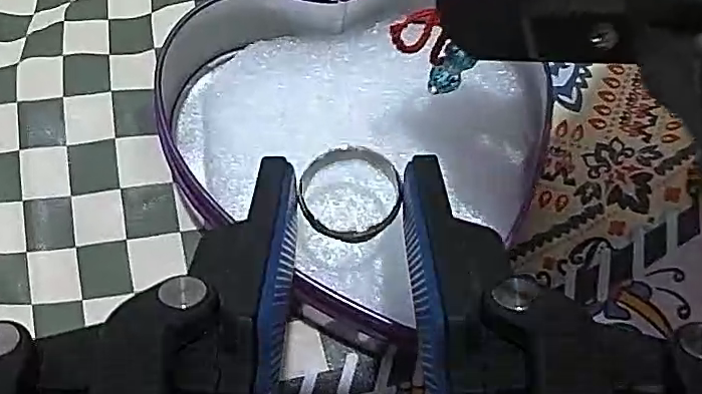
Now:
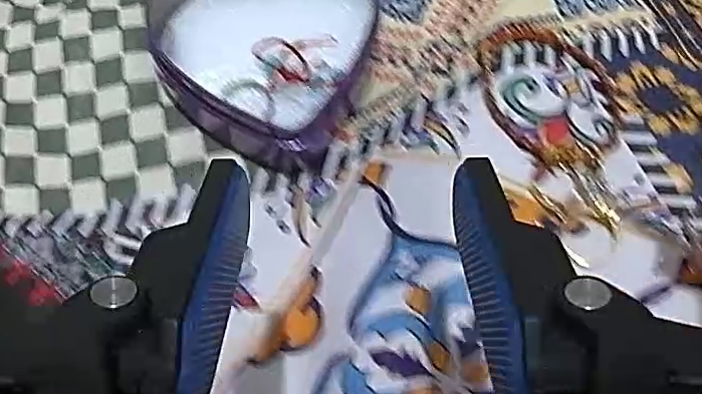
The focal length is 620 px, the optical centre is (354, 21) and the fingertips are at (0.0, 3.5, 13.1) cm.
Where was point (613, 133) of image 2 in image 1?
out of view
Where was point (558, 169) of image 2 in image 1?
out of view
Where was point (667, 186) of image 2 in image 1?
out of view
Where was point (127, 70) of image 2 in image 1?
[121, 168]
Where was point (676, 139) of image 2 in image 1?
out of view
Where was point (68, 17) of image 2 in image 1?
[30, 64]
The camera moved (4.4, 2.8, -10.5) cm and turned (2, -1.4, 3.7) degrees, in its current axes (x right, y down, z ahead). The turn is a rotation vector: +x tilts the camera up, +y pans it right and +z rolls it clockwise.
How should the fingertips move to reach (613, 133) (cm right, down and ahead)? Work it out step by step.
Same point in image 1: out of view, so can't triangulate
Depth by eye ≈ 21.5 cm
Right of the camera ≈ 9.7 cm
Down from the camera ≈ 4.2 cm
Offset = (right, down, depth) − fingertips = (9.7, 4.2, 21.5) − (0.0, 3.5, 13.1) = (9.7, 0.7, 8.4) cm
Is that point where the fingertips would close? no
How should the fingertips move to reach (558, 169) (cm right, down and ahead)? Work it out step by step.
Same point in image 1: out of view, so can't triangulate
Depth by eye ≈ 20.4 cm
Right of the camera ≈ 7.2 cm
Down from the camera ≈ 5.2 cm
Offset = (right, down, depth) − fingertips = (7.2, 5.2, 20.4) − (0.0, 3.5, 13.1) = (7.2, 1.7, 7.3) cm
Is that point where the fingertips would close? no
